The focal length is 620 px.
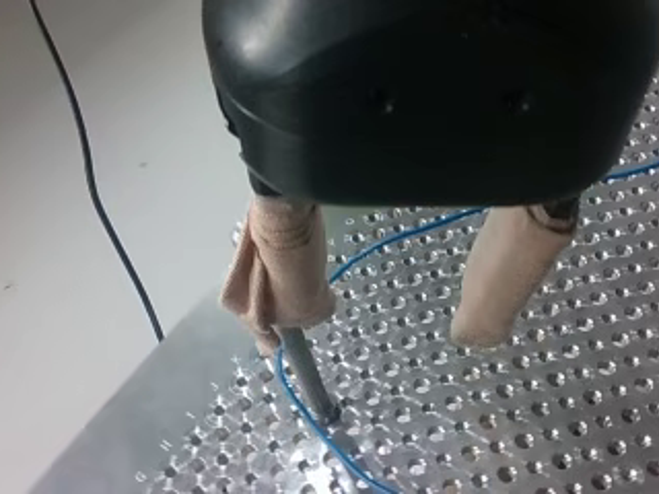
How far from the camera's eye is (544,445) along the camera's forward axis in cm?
31.1

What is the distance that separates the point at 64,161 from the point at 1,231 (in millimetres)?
78

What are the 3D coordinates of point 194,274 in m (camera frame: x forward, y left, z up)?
(0.436, 0.093, -0.019)

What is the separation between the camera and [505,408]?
0.326 meters

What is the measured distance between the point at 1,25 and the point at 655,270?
65.9cm

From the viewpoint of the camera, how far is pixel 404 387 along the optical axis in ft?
1.126

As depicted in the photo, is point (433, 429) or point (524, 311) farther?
point (524, 311)

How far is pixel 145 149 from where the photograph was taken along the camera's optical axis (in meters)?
0.526

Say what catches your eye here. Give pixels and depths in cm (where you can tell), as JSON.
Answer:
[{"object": "black cord", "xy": [95, 194]}, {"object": "pale floor", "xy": [21, 309], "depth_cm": 43.5}]

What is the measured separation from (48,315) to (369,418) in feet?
0.764

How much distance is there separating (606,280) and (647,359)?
53 mm

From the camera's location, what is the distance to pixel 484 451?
1.032 feet

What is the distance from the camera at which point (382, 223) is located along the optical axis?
0.418 m

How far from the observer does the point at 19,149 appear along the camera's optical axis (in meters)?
0.546

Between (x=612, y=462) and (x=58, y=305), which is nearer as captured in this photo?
(x=612, y=462)

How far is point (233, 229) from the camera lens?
45.7 centimetres

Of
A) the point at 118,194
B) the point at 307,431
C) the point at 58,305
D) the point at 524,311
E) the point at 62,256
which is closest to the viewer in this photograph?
the point at 307,431

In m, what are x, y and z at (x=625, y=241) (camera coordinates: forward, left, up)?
(0.378, -0.182, 0.003)
